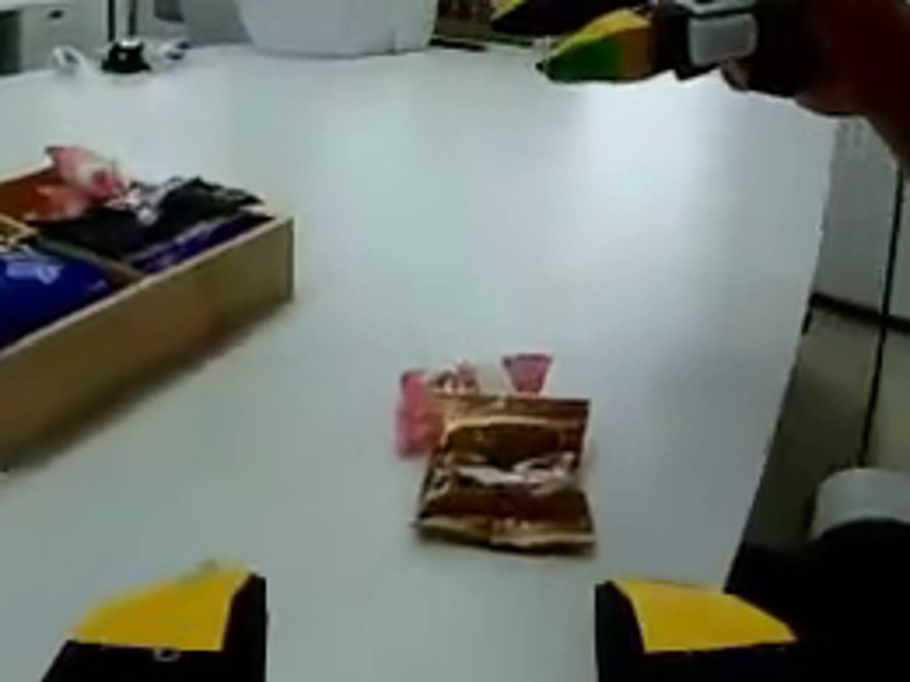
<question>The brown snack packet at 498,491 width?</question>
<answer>0.056 metres</answer>
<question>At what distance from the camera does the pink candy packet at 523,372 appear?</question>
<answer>0.306 metres</answer>
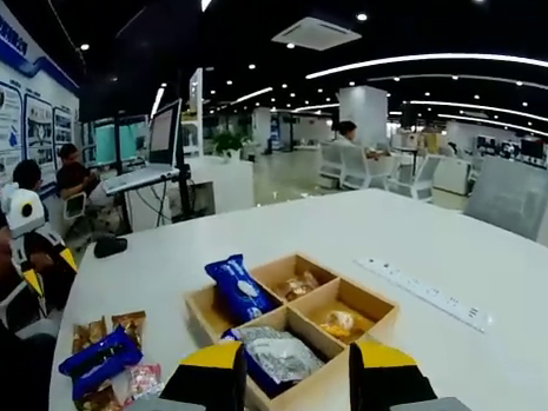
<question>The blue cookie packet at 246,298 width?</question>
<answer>0.047 metres</answer>
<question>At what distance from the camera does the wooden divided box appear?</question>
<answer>0.273 metres</answer>
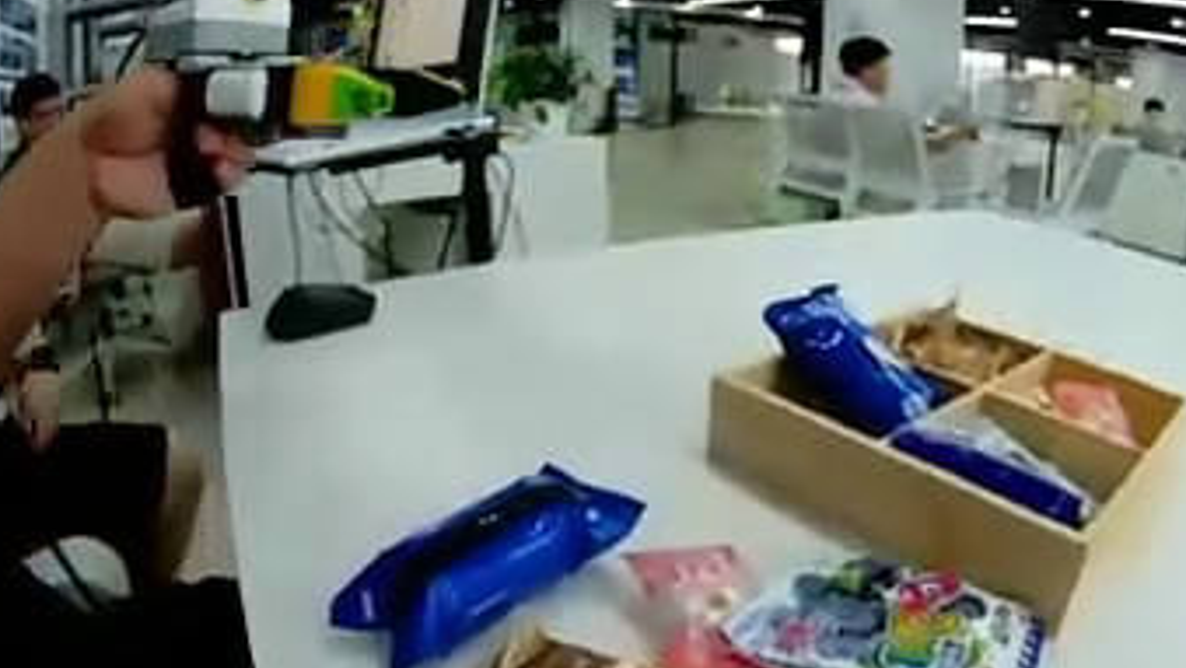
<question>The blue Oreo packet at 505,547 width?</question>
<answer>0.038 metres</answer>
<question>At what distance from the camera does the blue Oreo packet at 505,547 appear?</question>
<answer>0.247 metres</answer>
